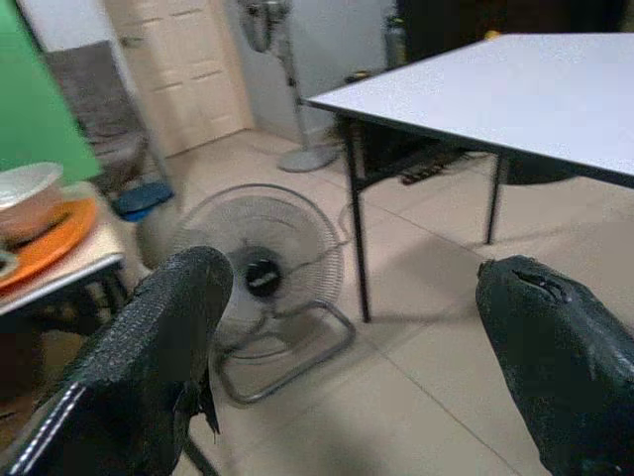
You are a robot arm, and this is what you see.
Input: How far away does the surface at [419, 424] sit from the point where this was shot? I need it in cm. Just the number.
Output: 87.7
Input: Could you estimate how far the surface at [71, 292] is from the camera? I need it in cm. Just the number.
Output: 40.9
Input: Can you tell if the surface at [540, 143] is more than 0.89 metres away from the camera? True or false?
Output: false
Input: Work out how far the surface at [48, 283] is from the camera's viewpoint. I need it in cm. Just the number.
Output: 41.3
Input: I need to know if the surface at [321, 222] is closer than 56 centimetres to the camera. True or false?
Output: false
